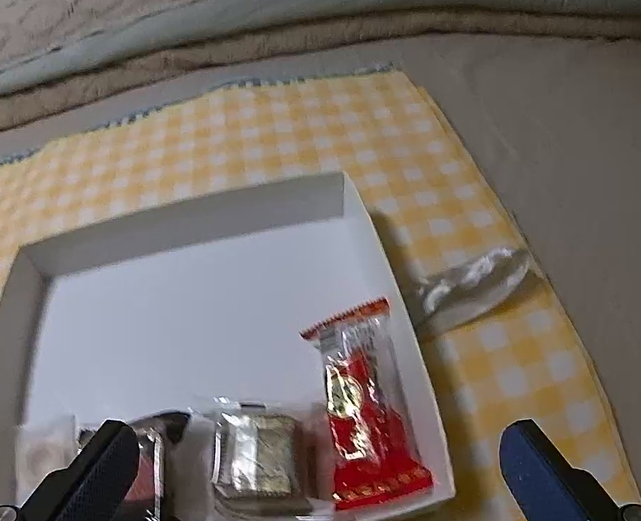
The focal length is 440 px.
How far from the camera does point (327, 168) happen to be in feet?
1.377

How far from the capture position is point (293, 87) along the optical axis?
1.706 ft

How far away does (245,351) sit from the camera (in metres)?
0.294

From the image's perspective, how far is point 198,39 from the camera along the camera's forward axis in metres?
0.643

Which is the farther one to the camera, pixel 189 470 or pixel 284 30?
pixel 284 30

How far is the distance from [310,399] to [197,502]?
9.7 cm

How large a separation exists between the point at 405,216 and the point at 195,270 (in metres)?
0.181

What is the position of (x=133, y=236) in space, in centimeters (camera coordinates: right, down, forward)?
(-15.8, -2.3, 34.7)

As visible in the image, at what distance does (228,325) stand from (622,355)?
11.89 inches

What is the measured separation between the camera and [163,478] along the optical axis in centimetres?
20.9

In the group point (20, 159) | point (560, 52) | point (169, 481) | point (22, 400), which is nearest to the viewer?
point (169, 481)

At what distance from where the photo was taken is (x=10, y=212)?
438 mm

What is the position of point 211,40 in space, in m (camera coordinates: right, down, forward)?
(-0.178, -0.369, 0.647)

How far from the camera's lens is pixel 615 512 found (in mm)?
58

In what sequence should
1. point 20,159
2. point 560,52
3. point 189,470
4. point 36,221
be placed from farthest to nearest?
point 560,52 > point 20,159 > point 36,221 > point 189,470

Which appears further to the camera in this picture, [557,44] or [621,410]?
[557,44]

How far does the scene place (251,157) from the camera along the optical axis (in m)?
0.441

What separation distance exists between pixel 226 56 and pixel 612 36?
766 mm

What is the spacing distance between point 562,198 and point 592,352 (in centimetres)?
17.4

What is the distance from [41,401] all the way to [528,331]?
1.197ft

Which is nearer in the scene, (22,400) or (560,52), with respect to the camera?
(22,400)

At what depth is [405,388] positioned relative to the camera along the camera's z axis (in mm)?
248

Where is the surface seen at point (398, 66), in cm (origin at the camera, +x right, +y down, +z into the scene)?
(11.5, -29.0, 59.7)
